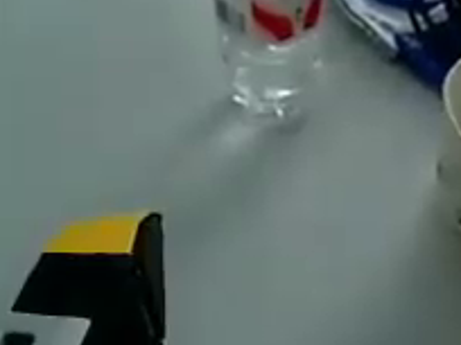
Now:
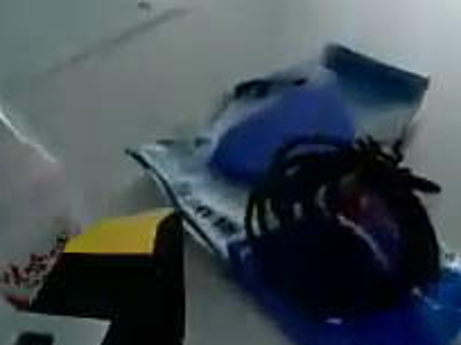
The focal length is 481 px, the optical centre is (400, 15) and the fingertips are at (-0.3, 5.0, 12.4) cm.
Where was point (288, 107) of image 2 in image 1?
out of view
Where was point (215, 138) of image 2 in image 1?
out of view
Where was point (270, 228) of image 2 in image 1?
[436, 23]
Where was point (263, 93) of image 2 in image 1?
out of view
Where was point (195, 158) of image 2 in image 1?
out of view
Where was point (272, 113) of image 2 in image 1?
out of view
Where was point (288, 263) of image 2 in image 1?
[449, 44]
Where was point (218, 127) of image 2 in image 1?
out of view
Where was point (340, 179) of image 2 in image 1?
out of view
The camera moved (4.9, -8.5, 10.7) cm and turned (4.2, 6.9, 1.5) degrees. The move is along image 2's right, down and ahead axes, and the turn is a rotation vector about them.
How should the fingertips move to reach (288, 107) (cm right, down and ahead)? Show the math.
Same point in image 1: out of view, so can't triangulate
Depth by eye: about 34.6 cm
Right of the camera: about -8.4 cm
Down from the camera: about 6.8 cm
Offset = (right, down, depth) - fingertips = (-8.4, 6.8, 34.6) - (-0.3, 5.0, 12.4) = (-8.1, 1.8, 22.2) cm
Would the fingertips close on that exact spot? no
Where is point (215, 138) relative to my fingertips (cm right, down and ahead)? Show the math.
Same point in image 1: out of view, so can't triangulate
Depth by eye: about 30.4 cm
Right of the camera: about -12.6 cm
Down from the camera: about 8.5 cm
Offset = (right, down, depth) - fingertips = (-12.6, 8.5, 30.4) - (-0.3, 5.0, 12.4) = (-12.3, 3.5, 18.0) cm
Would the fingertips close on that exact spot? no
